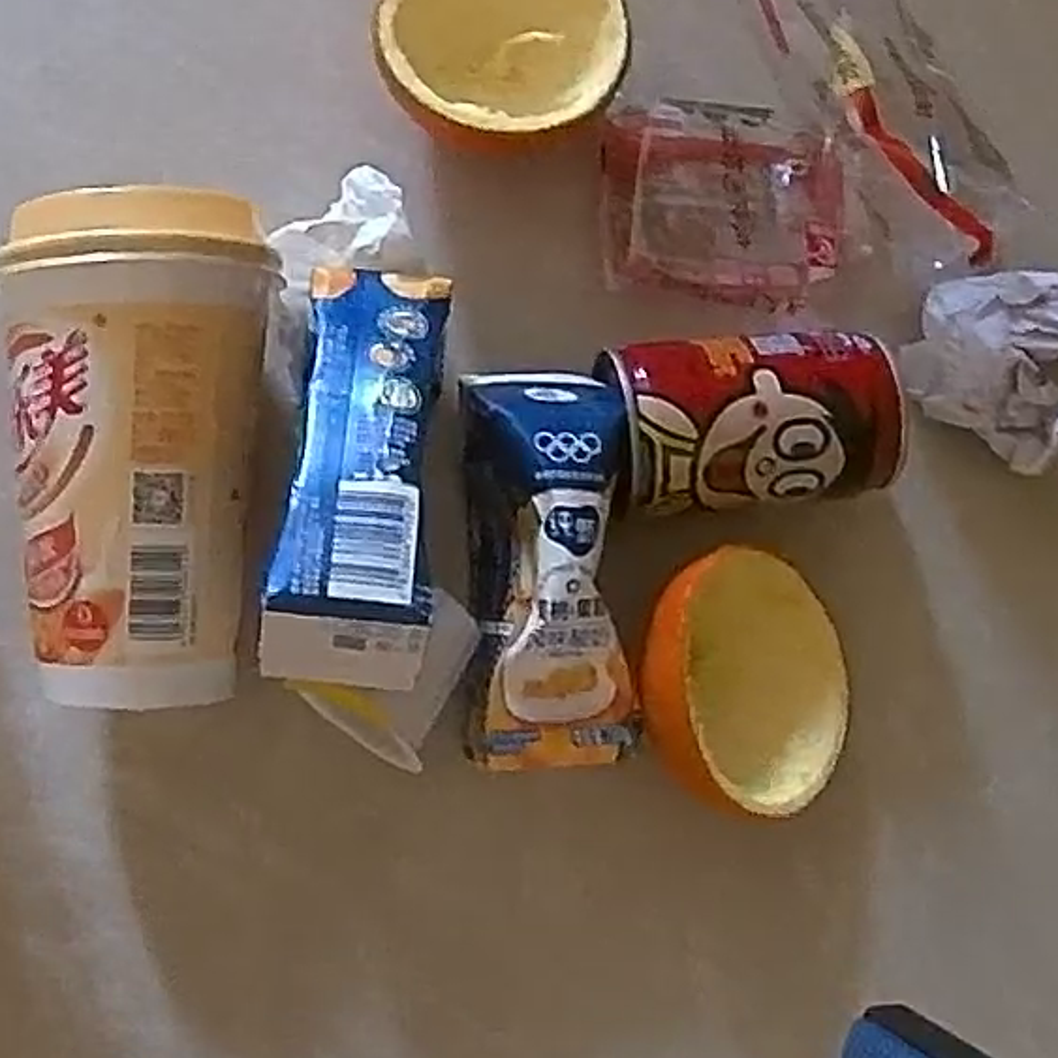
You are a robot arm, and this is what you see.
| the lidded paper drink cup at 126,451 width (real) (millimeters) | 66 |
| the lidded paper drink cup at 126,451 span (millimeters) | 141 |
